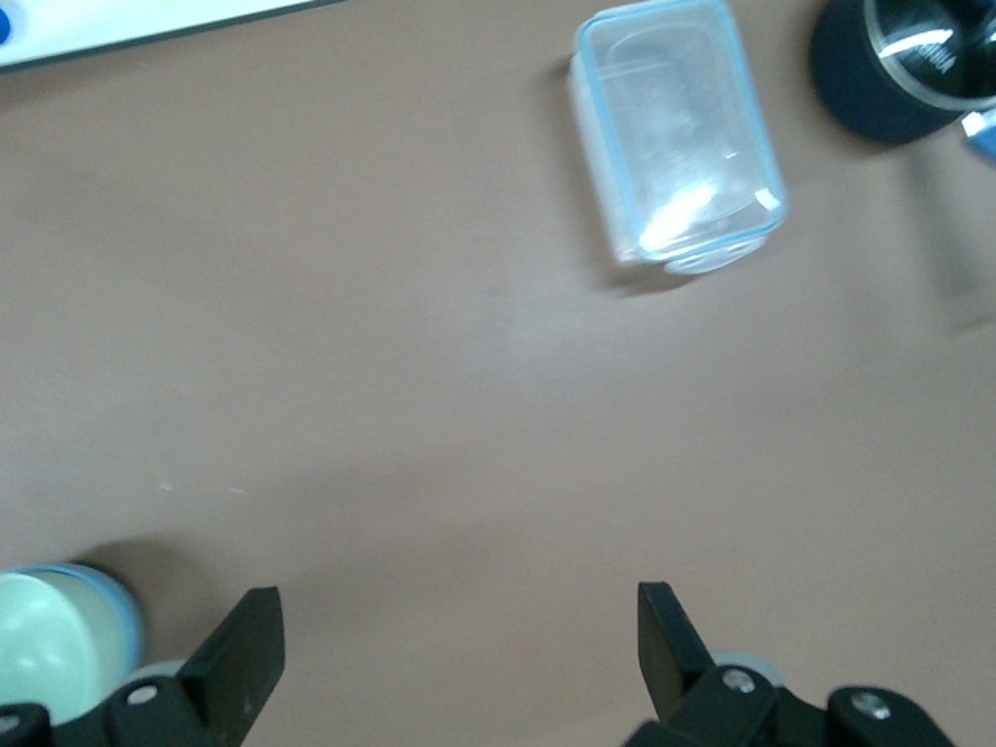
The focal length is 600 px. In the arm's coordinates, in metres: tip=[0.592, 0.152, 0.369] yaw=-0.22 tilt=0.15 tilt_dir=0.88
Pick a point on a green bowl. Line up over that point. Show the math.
Green bowl: pixel (39, 662)
Spot straight below the gripper: (458, 451)
Gap right in the image ~ -0.297 m
Gap up in the image ~ -0.134 m
Image right, in the arm's axes = (cos(yaw), sin(yaw)) = (cos(-0.22), sin(-0.22)) = (0.976, -0.218)
Image up, in the arm's axes = (-sin(yaw), cos(yaw)) = (0.218, 0.976)
Move = gap right * image right + gap up * image up = -0.297 * (0.976, -0.218) + (-0.134) * (0.218, 0.976) = (-0.319, -0.066) m
New position = tip + move = (0.592, 0.152) + (-0.319, -0.066) = (0.273, 0.086) m
Length of the move = sqrt((-0.319)**2 + (-0.066)**2) = 0.326 m
Already lined up (within 0.02 m)? 0.326 >= 0.02, so no
